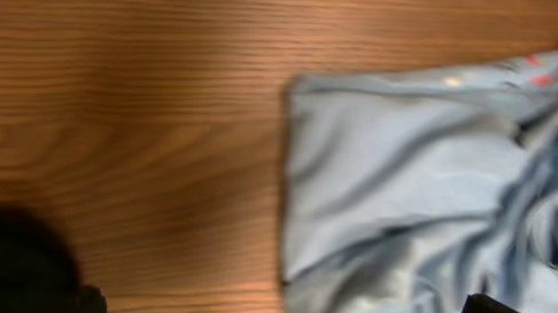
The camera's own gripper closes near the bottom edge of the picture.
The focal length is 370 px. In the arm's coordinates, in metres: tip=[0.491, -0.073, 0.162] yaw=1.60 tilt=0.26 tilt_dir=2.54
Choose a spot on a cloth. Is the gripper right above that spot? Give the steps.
Cloth: at (469, 169)
Where the gripper would land: (245, 165)
Gap right in the picture: about 0.167 m
Gap up in the picture: about -0.006 m
Picture right, in the arm's axes = (cos(yaw), sin(yaw)) = (cos(1.60), sin(1.60)) = (-0.029, 1.000)
Picture up, in the arm's axes = (-sin(yaw), cos(yaw)) = (-1.000, -0.029)
Move = gap right * picture right + gap up * picture up = 0.167 * (-0.029, 1.000) + (-0.006) * (-1.000, -0.029) = (0.001, 0.167) m
New position = tip + move = (0.491, -0.073) + (0.001, 0.167) = (0.492, 0.094) m
Distance to move = sqrt(0.001^2 + 0.167^2) = 0.167 m
Lined up (within 0.02 m)? 0.167 >= 0.02, so no
